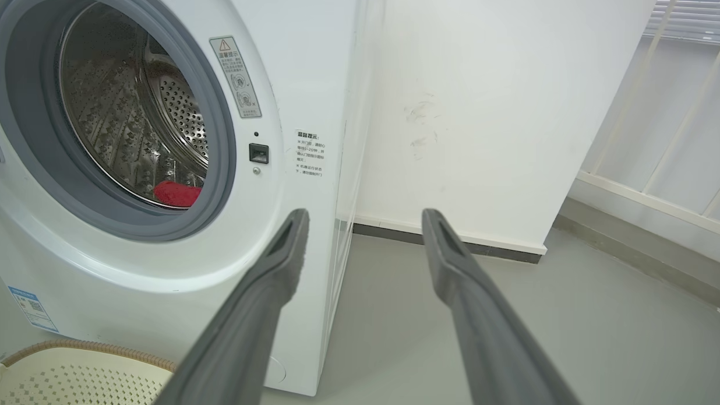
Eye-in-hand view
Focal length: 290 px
The spot at (574, 241) closer than the spot at (518, 268)? Reply YES or NO.

NO

Does the spot at (539, 45) or the spot at (303, 127) sit farther from the camera?

The spot at (539, 45)

Camera-to-spot at (262, 190) range (centimetres)?

Roughly 36.4 centimetres

Find the distance between the spot at (542, 164) and the camera. In centimetres, please.

Roughly 89.8 centimetres

Is the spot at (228, 87) less than 13 centimetres from the camera? Reply YES or NO.

NO

I'm wondering how far the spot at (228, 87) is from the spot at (539, 45). In centimetres, please.

Roughly 83.2 centimetres

